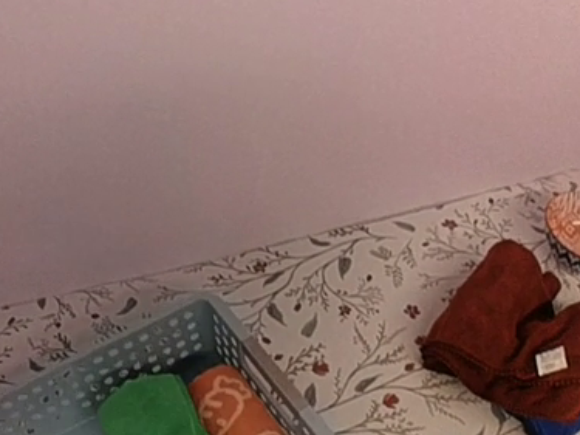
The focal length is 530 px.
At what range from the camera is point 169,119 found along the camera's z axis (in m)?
0.469

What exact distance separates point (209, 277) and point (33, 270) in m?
0.197

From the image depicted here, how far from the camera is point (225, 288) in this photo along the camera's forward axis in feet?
1.851

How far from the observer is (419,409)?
1.477 feet

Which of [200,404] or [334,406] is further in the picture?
[334,406]

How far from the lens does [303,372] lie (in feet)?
1.590

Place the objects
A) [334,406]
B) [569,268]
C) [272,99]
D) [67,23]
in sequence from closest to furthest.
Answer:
[67,23]
[334,406]
[272,99]
[569,268]

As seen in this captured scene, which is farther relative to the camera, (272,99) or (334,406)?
(272,99)

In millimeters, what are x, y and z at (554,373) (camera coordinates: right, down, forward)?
(217, 126, 382)

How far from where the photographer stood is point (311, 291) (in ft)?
1.835

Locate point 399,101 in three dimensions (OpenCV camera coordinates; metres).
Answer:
(0.115, -0.121, 0.535)

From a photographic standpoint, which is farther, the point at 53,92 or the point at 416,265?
the point at 416,265

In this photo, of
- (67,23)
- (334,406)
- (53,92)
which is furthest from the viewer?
(334,406)

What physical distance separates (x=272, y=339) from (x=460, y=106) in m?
0.325

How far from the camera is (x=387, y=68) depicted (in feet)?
1.658

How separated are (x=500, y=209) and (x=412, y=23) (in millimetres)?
286

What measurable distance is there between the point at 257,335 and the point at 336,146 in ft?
0.691

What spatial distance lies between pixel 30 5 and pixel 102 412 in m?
0.335

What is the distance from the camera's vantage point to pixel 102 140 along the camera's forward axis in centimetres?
45.9

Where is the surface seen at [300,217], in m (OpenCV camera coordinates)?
(0.012, 0.000, 0.598)

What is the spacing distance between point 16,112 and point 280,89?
24.3cm

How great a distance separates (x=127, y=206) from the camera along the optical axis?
51.5 cm

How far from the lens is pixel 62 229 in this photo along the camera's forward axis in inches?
19.99
